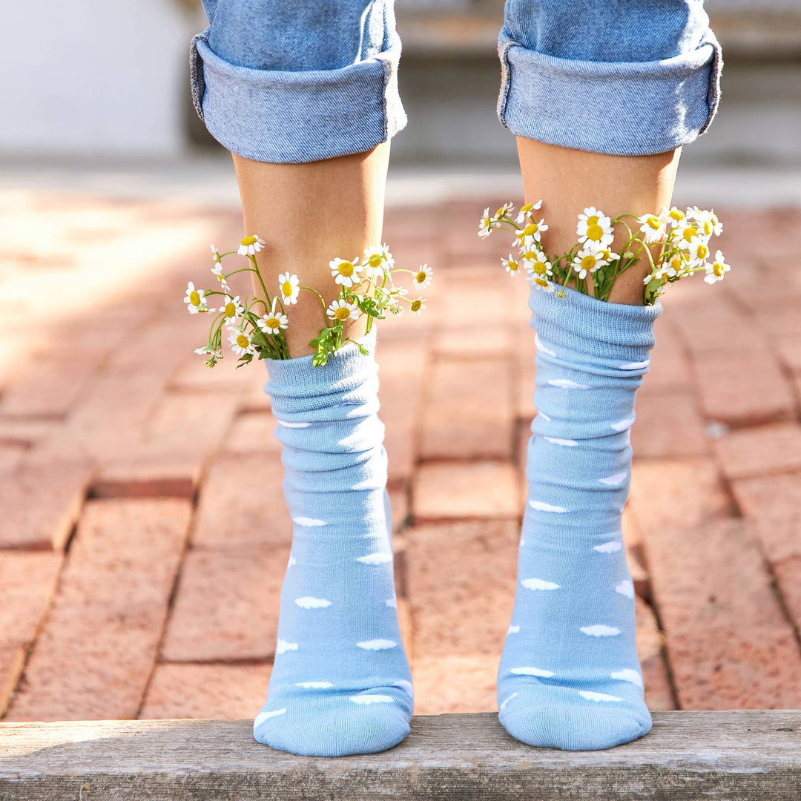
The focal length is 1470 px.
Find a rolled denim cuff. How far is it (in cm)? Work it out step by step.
Location: (610, 99)
Opposite edges: (499, 98), (717, 99)
Apparent size = sqrt((717 - 499)**2 + (99 - 98)**2) = 218 px
True size ~ 12.4 cm
Depth = focal length * true size / apparent size = 1470 * 12.4 / 218 = 83.6 cm
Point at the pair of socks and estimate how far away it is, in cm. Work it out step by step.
Location: (554, 551)
Opposite edges: (282, 747), (657, 308)
Apparent size = sqrt((657 - 282)**2 + (747 - 308)**2) = 577 px
True size ~ 35.4 cm
Depth = focal length * true size / apparent size = 1470 * 35.4 / 577 = 90.2 cm
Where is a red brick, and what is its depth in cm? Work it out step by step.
Location: (105, 613)
Opposite edges: (60, 719), (158, 500)
Apparent size = sqrt((158 - 60)**2 + (719 - 500)**2) = 240 px
True size ~ 18.1 cm
Depth = focal length * true size / apparent size = 1470 * 18.1 / 240 = 110.9 cm
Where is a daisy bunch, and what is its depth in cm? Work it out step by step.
Location: (598, 258)
Opposite edges: (478, 233), (721, 253)
Apparent size = sqrt((721 - 478)**2 + (253 - 233)**2) = 244 px
True size ~ 14.3 cm
Depth = focal length * true size / apparent size = 1470 * 14.3 / 244 = 86.2 cm
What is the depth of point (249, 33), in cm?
82.6
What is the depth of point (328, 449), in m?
0.888
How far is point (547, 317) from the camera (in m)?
0.885
